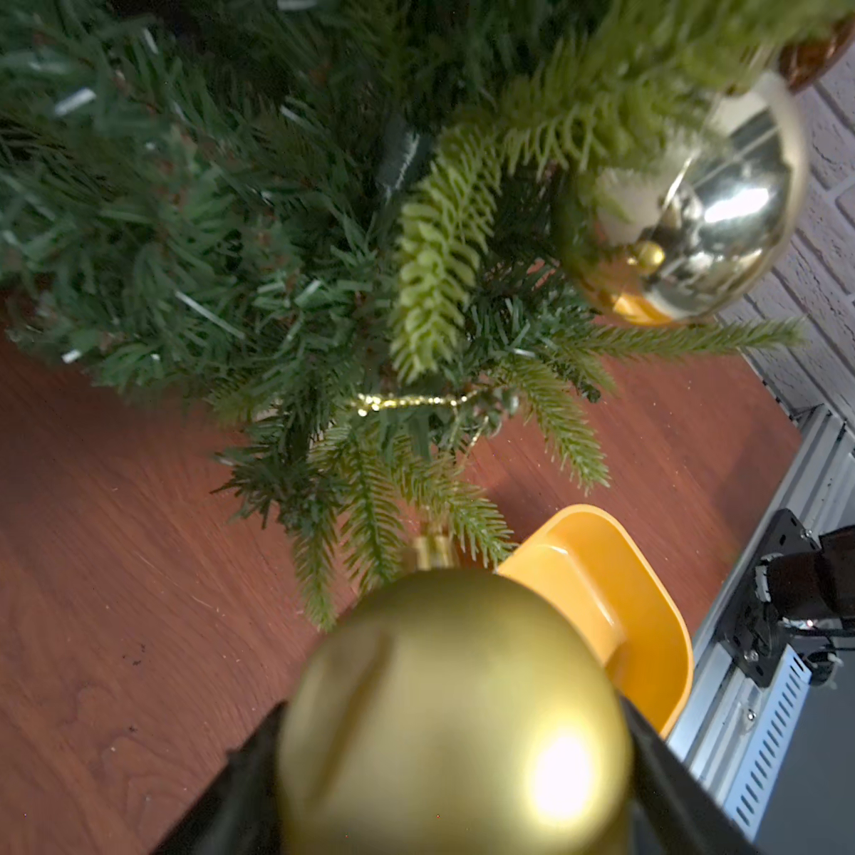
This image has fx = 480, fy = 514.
> How much should the claw move across and up or down to aim at the gold ornament at pixel <690, 229> (centimetres)? A rough figure will do. Count right and up as positive.
5, 8
> How far forward along the approach axis does the gold ornament at pixel <690, 229> sit relative to the gripper's fingertips (centimetres)? A rough figure will do.
5
> Right or left: which way to slide the gripper toward the yellow tray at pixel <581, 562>?
right
> Would moving the gripper 40 cm in its pointing direction leave it still before the yellow tray? (yes/no)
no
